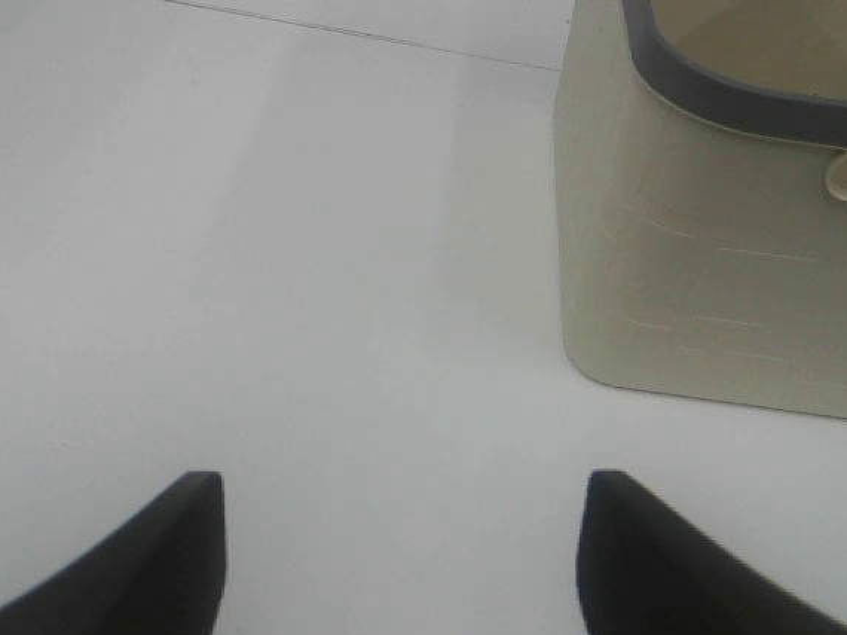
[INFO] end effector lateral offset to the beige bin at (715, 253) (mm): 153 right
